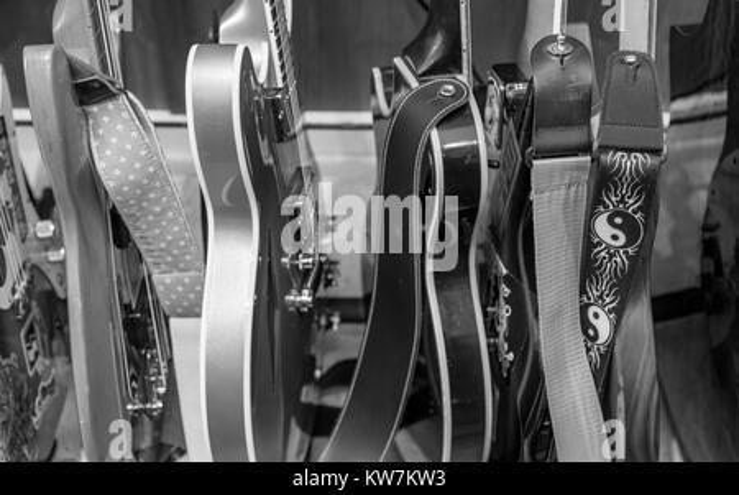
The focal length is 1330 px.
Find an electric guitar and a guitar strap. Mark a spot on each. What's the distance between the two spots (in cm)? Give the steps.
Electric guitar: pixel (513, 275), depth ~ 130.7 cm
Guitar strap: pixel (562, 240), depth ~ 119.8 cm
Offset in the image plane ~ 4.7 cm
Depth offset = 130.7 - 119.8 = 10.9 cm
Total distance = sqrt(offset in the image plane**2 + depth offset**2) = sqrt(4.7**2 + 10.9**2) = 11.9 cm
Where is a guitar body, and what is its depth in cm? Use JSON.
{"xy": [247, 268], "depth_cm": 123.7}
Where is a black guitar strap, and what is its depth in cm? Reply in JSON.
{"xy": [623, 255], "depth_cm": 118.8}
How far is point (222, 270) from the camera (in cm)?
123.5
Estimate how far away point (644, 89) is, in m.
1.160
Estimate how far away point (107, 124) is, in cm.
123.7
